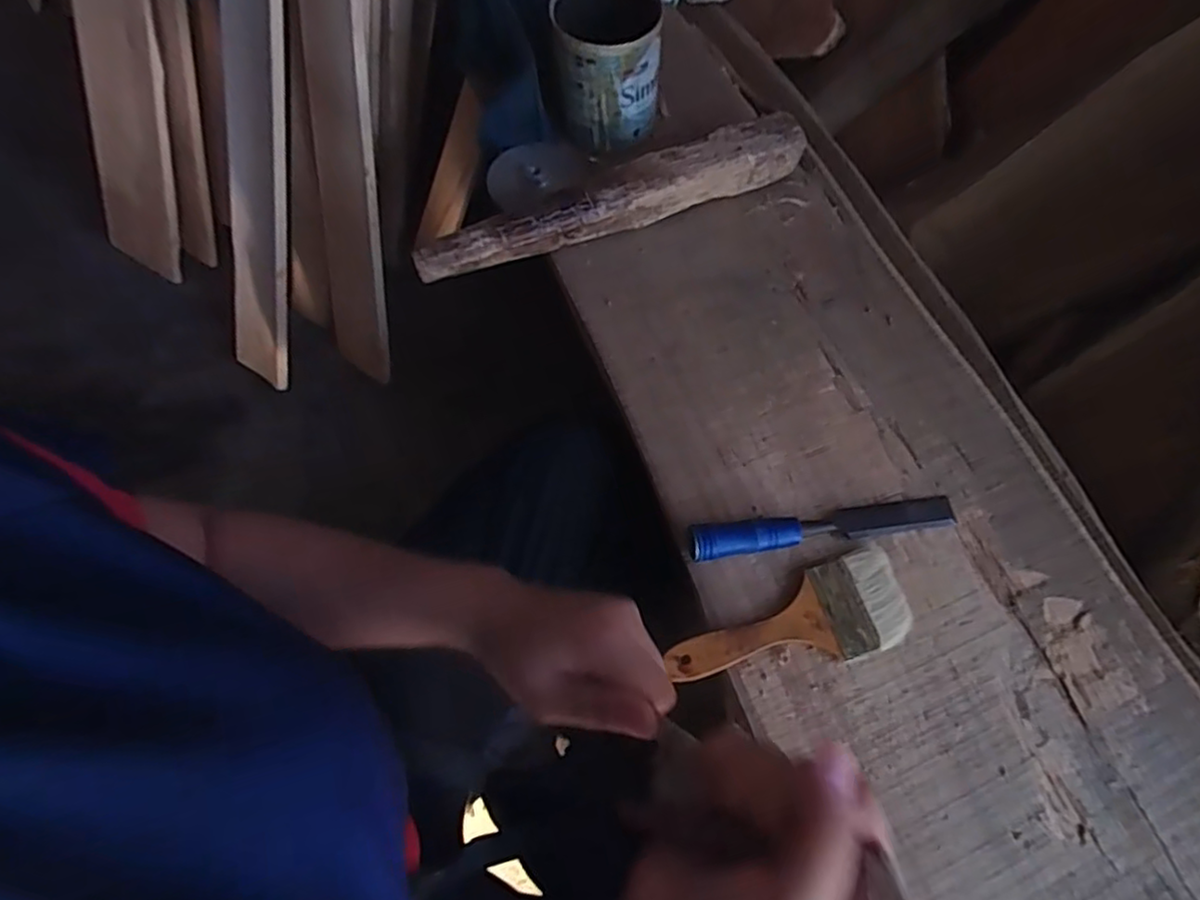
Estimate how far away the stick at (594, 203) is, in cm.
61.3
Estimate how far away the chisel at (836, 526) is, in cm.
51.7
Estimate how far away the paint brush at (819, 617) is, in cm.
49.1
